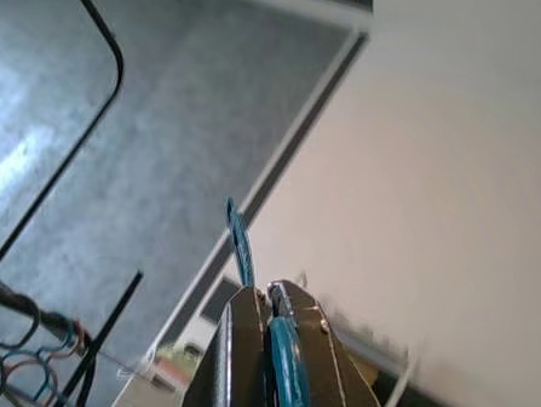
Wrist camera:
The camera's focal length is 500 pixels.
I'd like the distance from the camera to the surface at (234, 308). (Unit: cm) about 9.1 centimeters
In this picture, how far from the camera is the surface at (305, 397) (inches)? about 2.8 inches
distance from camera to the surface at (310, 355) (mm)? about 79 millimeters
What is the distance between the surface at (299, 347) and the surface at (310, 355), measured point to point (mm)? about 2 millimeters
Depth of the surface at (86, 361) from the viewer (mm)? about 753 millimeters
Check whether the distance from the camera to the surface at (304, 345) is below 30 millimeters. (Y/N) N
